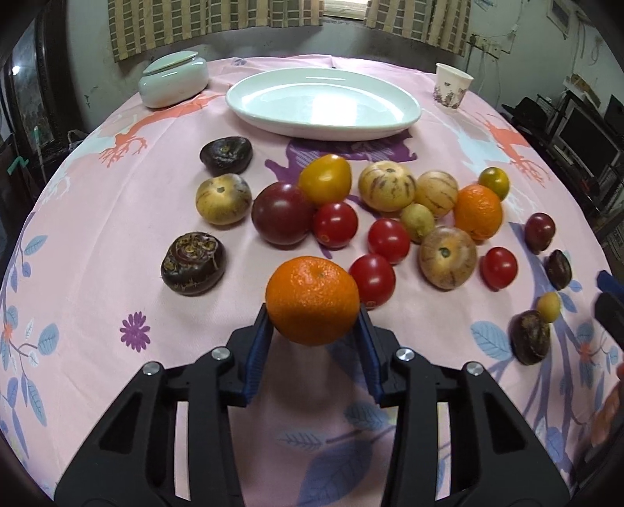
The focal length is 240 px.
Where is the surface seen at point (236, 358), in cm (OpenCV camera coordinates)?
(-2.8, 4.0, 7.8)

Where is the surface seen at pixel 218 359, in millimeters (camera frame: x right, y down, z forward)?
(-33, 39, 73)

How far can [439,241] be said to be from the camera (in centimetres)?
13.8

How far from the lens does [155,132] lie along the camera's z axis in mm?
252

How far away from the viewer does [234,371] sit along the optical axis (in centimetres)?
7.2

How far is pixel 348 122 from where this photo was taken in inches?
10.20

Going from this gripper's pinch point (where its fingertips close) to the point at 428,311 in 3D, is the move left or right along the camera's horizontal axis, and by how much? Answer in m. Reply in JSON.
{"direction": "right", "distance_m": 0.076}

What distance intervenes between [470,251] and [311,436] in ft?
0.468

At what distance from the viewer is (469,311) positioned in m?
0.138

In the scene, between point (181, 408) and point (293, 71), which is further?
point (293, 71)

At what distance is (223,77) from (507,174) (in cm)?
52.7

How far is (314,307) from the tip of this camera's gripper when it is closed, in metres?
0.035

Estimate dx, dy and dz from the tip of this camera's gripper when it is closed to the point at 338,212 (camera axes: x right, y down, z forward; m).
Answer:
(0.017, -0.057, 0.017)

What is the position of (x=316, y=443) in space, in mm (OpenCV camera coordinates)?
(2, 98, 90)

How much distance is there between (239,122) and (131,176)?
14.3 cm

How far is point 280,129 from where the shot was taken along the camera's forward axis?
8.25 inches

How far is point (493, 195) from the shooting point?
0.151 m

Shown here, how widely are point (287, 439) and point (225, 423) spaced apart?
6.2cm

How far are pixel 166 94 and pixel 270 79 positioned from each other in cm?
18.2

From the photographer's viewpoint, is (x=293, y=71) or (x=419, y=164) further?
(x=293, y=71)

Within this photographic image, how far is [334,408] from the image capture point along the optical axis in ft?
0.342

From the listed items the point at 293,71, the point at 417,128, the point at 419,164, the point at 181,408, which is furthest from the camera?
the point at 293,71

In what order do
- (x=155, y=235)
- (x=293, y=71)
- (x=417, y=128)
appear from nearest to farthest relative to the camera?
(x=155, y=235)
(x=417, y=128)
(x=293, y=71)

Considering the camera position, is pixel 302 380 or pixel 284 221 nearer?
pixel 302 380

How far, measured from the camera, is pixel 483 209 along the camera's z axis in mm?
148

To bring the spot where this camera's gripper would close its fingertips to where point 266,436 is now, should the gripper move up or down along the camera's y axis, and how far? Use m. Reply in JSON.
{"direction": "down", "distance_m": 0.061}

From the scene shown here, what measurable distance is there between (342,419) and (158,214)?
20.0 centimetres
